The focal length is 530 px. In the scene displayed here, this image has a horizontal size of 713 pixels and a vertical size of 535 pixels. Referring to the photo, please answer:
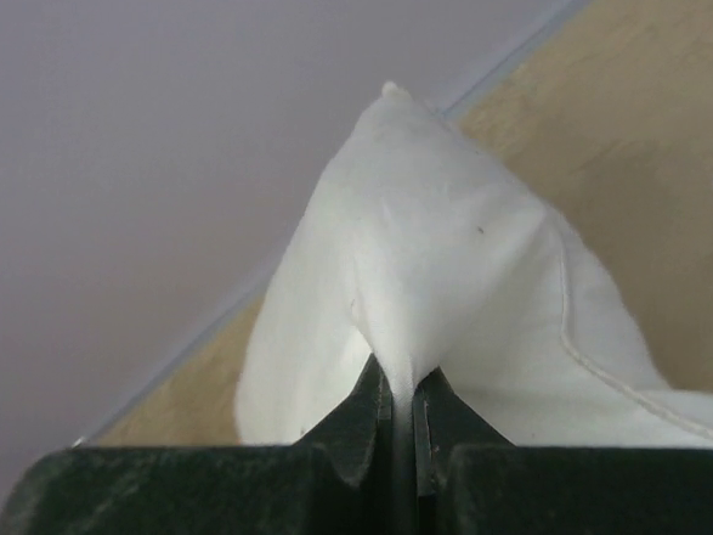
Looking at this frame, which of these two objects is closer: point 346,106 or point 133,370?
point 346,106

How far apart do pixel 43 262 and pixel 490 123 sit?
0.518 meters

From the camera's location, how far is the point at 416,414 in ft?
0.319

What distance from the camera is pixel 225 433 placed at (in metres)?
0.680

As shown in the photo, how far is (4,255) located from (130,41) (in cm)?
28.0

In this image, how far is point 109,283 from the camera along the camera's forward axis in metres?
0.664

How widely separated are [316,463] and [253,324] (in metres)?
0.698

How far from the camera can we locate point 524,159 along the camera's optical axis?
53.7cm

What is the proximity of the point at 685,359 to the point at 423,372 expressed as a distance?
13.88 inches

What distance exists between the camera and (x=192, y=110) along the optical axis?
538 millimetres

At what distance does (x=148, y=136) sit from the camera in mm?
544

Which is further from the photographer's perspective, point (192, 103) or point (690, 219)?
point (192, 103)

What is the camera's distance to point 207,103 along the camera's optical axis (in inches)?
21.14

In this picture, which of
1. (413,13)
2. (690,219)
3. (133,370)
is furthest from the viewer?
(133,370)

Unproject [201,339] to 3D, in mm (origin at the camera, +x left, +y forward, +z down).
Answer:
(219, 773, 103)

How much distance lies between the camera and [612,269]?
0.438m

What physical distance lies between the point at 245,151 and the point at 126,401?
47.3 centimetres

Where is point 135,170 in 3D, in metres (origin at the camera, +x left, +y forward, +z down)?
(0.224, 0.566, -0.098)

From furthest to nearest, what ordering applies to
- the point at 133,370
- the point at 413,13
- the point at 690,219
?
the point at 133,370 > the point at 413,13 > the point at 690,219

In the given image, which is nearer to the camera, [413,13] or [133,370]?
[413,13]

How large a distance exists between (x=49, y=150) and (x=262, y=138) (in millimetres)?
198

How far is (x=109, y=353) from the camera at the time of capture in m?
0.753

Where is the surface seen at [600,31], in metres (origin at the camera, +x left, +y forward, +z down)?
(-0.256, 0.533, -0.248)
